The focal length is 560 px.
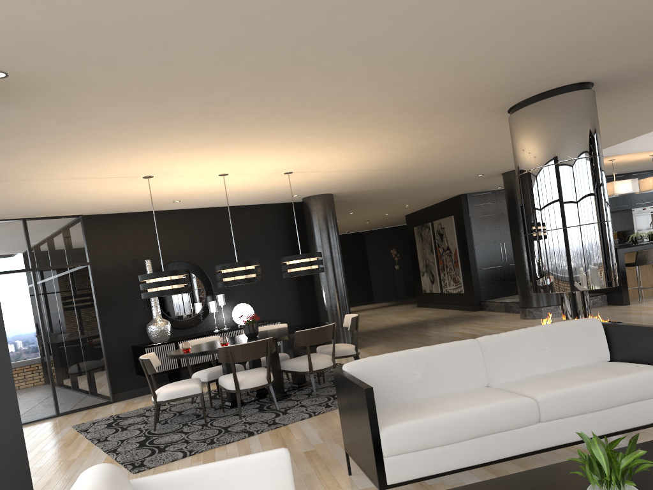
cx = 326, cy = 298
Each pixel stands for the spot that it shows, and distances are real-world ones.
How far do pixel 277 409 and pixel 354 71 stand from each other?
3596 mm

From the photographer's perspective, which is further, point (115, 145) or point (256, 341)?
point (256, 341)

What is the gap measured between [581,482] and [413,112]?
12.2ft

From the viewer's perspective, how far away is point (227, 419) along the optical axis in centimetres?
600

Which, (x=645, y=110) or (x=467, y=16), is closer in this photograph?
(x=467, y=16)

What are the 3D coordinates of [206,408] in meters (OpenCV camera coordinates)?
(-1.42, 1.30, 6.70)

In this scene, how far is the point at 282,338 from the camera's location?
6336 mm

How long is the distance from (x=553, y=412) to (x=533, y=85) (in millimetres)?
3003

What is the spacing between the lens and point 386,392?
3.69 metres

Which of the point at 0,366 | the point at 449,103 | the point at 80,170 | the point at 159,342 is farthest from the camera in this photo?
the point at 159,342

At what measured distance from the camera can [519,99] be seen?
5274 mm

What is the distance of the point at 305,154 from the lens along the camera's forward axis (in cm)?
627

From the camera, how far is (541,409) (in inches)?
129

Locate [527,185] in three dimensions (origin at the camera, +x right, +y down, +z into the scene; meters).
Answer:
(1.94, -1.10, 5.44)

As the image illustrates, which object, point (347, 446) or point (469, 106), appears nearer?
point (347, 446)

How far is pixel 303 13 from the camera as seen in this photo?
2894 millimetres

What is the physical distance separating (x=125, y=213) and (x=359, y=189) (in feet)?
12.7

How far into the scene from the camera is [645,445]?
2.72m

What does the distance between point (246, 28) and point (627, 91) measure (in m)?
4.35

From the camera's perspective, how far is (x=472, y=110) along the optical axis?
5.39 metres

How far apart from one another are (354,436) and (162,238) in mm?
6088

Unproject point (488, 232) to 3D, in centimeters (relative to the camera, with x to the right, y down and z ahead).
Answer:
(375, -154, 1307)

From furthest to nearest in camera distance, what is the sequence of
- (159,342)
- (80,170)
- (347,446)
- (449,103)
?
1. (159,342)
2. (80,170)
3. (449,103)
4. (347,446)
